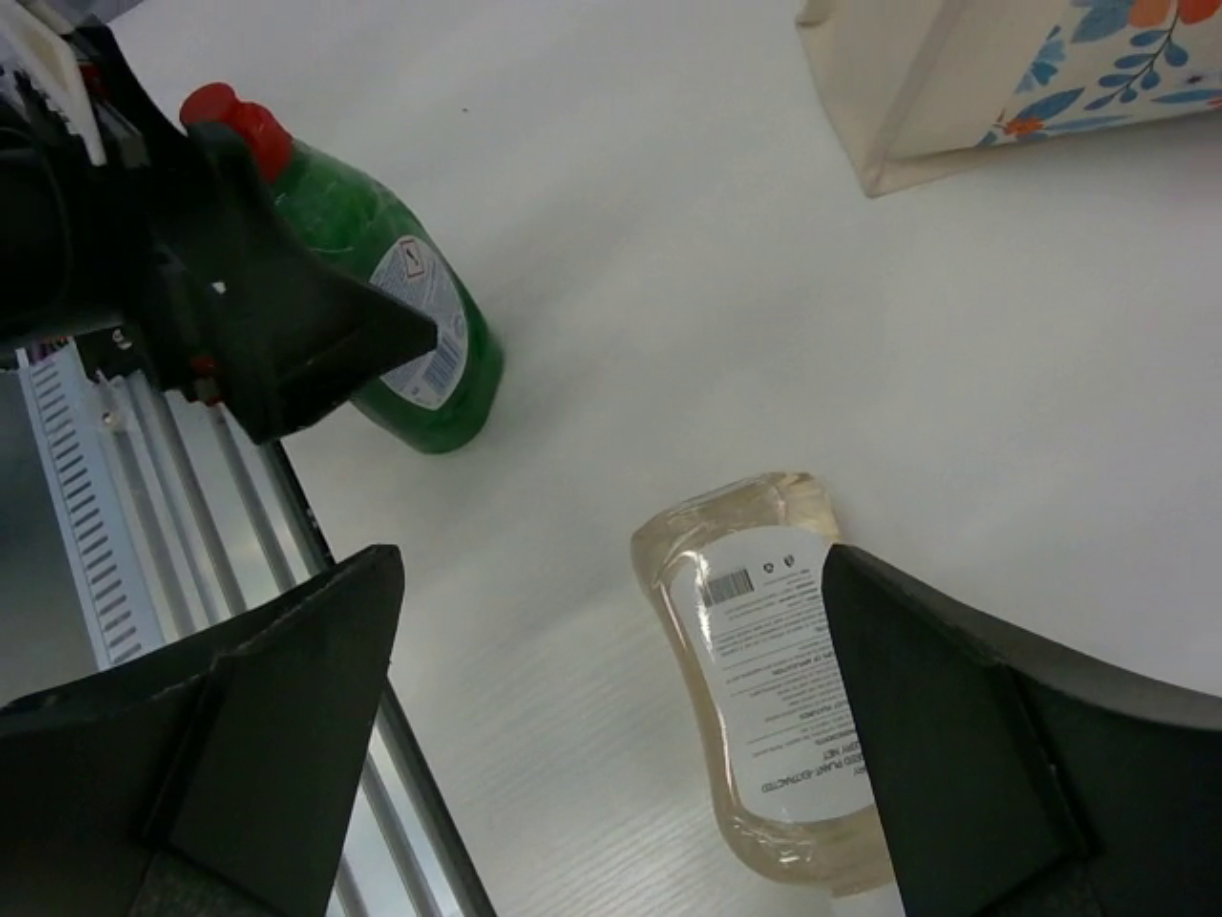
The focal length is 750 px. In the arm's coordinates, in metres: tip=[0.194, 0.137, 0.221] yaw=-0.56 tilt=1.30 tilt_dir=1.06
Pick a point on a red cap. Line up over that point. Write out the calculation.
Red cap: pixel (214, 104)
Spot straight below the gripper: (692, 683)
Offset right in the image ≈ -0.135 m
Offset up in the image ≈ 0.167 m
Image right, in the arm's axes = (cos(yaw), sin(yaw)) = (cos(-0.56), sin(-0.56)) = (0.847, -0.531)
Image up, in the arm's axes = (-sin(yaw), cos(yaw)) = (0.531, 0.847)
Move = offset right * image right + offset up * image up = -0.135 * (0.847, -0.531) + 0.167 * (0.531, 0.847) = (-0.026, 0.213) m
Goal = tip + move = (0.194, 0.137) + (-0.026, 0.213) = (0.168, 0.350) m
Length of the move = sqrt((-0.026)^2 + 0.213^2) = 0.215 m
Lined up before moving (within 0.02 m)? 0.215 >= 0.02, so no
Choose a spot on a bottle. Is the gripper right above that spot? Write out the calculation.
Bottle: pixel (434, 402)
Spot straight below the gripper: (692, 683)
Offset right in the image ≈ -0.122 m
Offset up in the image ≈ 0.138 m
Image right, in the arm's axes = (cos(yaw), sin(yaw)) = (cos(-0.56), sin(-0.56)) = (0.847, -0.531)
Image up, in the arm's axes = (-sin(yaw), cos(yaw)) = (0.531, 0.847)
Move = offset right * image right + offset up * image up = -0.122 * (0.847, -0.531) + 0.138 * (0.531, 0.847) = (-0.030, 0.182) m
Goal = tip + move = (0.194, 0.137) + (-0.030, 0.182) = (0.164, 0.319) m
Length of the move = sqrt((-0.030)^2 + 0.182^2) = 0.184 m
Lined up (within 0.02 m)? 0.184 >= 0.02, so no
